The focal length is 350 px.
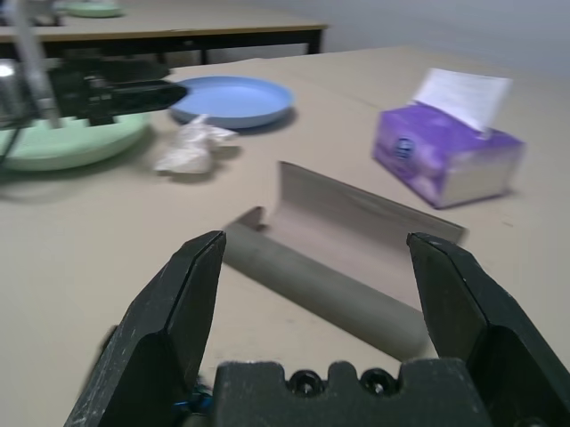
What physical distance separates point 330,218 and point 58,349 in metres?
0.207

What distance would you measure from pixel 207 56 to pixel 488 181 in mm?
1916

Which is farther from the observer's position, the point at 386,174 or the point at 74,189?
the point at 386,174

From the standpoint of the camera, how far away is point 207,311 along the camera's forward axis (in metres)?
0.105

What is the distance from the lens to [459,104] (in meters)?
0.360

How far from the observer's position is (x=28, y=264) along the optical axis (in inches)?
9.60

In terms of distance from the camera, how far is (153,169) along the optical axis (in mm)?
367

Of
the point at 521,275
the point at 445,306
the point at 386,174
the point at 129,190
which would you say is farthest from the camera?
the point at 386,174

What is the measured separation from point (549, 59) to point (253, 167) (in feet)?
4.199

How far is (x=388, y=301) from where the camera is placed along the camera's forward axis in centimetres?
20.7

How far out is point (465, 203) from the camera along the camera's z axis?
36.2 centimetres

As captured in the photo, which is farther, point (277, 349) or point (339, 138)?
point (339, 138)

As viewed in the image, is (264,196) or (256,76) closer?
(264,196)

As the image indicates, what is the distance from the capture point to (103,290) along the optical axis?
231 mm

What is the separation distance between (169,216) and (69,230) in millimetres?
78

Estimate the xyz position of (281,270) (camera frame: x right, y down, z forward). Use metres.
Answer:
(0.001, 0.039, 0.234)

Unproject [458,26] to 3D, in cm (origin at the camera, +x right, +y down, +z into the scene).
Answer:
(68.7, -72.2, 134.8)

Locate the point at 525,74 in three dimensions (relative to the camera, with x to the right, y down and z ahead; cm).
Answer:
(66.0, -37.2, 93.8)

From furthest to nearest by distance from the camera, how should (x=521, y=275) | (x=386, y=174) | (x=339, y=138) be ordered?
1. (x=339, y=138)
2. (x=386, y=174)
3. (x=521, y=275)

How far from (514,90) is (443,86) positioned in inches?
20.95

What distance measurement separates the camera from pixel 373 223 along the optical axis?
10.67 inches

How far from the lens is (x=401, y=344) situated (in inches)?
7.94

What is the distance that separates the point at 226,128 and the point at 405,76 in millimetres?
535
